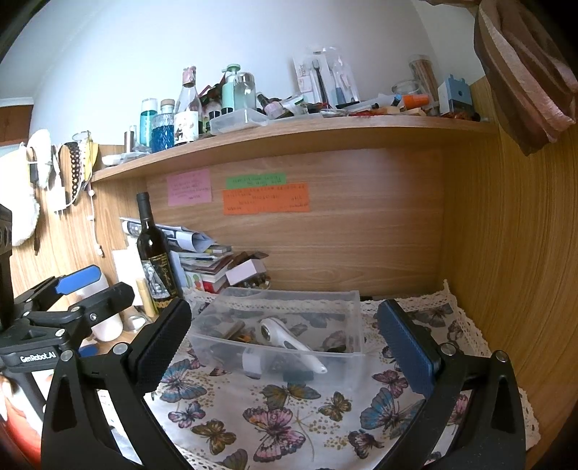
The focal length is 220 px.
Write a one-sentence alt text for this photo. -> A black robot gripper reaches toward a clear plastic bin on a patterned cloth, below a cluttered wooden shelf.
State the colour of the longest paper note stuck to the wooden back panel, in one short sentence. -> The longest note is orange.
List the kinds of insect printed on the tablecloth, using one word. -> Butterflies
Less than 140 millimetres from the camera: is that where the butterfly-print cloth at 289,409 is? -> nope
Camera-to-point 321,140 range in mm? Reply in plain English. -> Roughly 308 millimetres.
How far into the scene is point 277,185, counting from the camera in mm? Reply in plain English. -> 482 millimetres, roughly.
